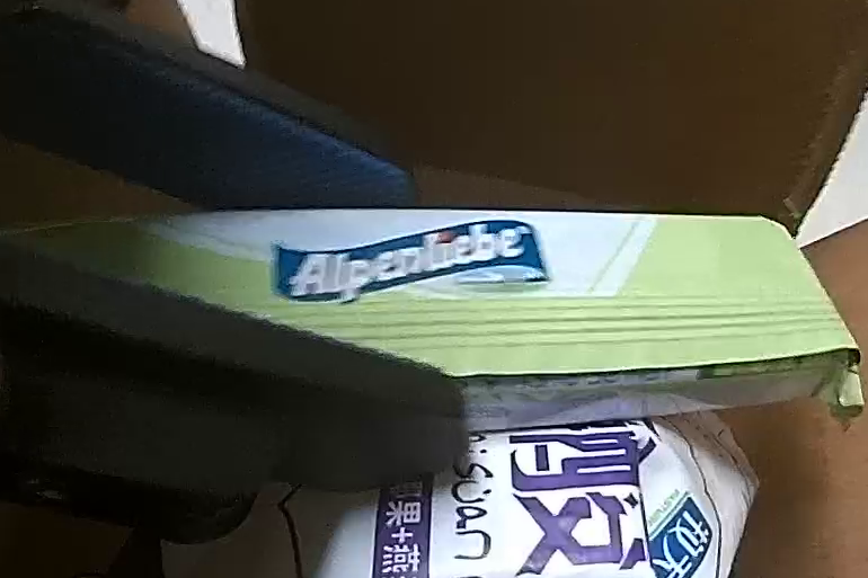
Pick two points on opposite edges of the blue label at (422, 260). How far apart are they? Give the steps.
True size ≈ 3.0 cm
Opposite edges: (274, 276), (540, 248)
Size in pixels = √((540 − 274)² + (276 − 248)²) = 267 px
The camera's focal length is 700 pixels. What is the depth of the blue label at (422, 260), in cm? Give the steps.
Distance from the camera = focal length × true size ÷ size in pixels = 700 × 3.0 ÷ 267 = 7.9 cm
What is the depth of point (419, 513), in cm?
7.0
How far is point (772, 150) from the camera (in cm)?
13.0
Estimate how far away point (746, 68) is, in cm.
11.7
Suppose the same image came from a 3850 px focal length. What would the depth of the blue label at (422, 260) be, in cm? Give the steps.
Distance from the camera = focal length × true size ÷ size in pixels = 3850 × 3.0 ÷ 267 = 43.3 cm
